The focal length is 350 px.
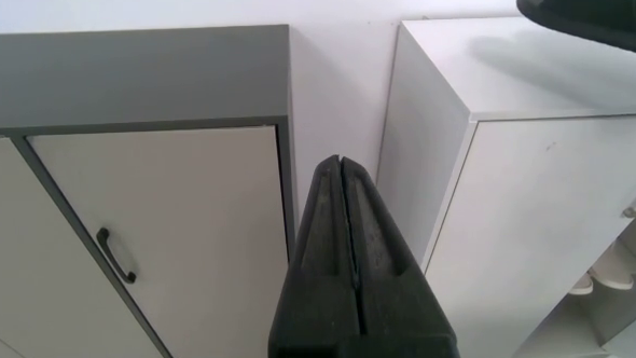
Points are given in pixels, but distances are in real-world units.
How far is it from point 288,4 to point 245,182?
30.3 cm

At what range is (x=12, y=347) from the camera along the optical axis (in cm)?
62.2

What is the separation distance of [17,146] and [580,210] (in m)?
0.616

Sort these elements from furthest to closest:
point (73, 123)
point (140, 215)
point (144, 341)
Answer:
1. point (144, 341)
2. point (140, 215)
3. point (73, 123)

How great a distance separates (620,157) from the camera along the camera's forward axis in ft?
1.262

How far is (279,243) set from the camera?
44.1cm

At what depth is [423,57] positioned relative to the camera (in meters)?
0.458

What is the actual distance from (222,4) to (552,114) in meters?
0.444

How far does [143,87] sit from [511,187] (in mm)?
416

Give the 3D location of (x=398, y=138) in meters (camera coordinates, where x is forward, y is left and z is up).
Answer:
(0.584, -0.128, 0.065)

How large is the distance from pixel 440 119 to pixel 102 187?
374 millimetres

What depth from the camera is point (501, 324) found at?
0.647 m

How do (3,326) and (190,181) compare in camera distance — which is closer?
(190,181)

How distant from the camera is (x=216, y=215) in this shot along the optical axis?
1.324 feet

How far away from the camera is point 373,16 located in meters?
0.546

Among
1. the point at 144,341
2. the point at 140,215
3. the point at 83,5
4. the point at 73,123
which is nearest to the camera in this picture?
the point at 73,123

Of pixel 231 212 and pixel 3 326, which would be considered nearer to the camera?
pixel 231 212

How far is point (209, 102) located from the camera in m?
0.350

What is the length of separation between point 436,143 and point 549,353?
0.676m

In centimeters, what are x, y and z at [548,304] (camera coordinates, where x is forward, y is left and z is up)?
(60.5, -38.4, -21.0)

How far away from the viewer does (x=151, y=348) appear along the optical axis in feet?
2.081

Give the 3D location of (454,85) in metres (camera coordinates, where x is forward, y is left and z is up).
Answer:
(0.380, -0.142, 0.098)

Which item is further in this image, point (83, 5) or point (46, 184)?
point (83, 5)
